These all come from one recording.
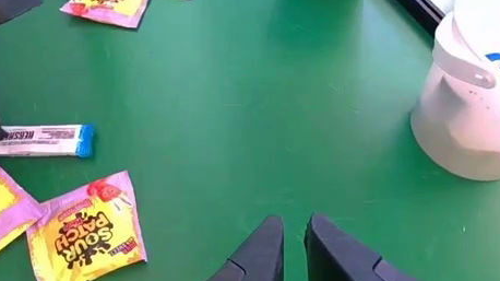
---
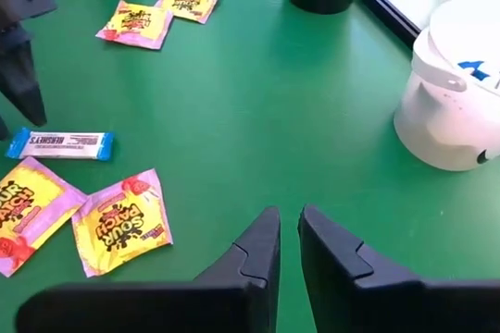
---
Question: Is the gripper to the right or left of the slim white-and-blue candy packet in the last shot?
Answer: Right

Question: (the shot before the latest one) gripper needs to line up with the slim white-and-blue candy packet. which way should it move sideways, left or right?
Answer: Left

